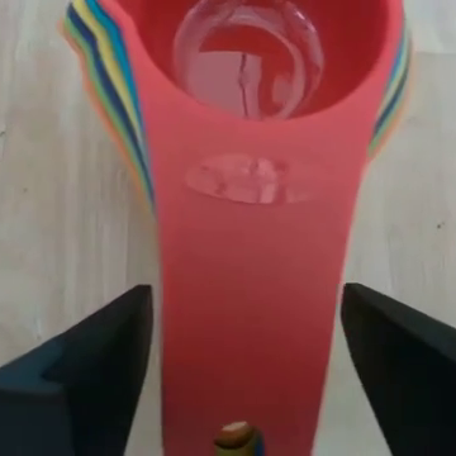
> The cup near (259, 164) closer than 1.1 inches to the fingertips?
(A) Yes (B) No
(B) No
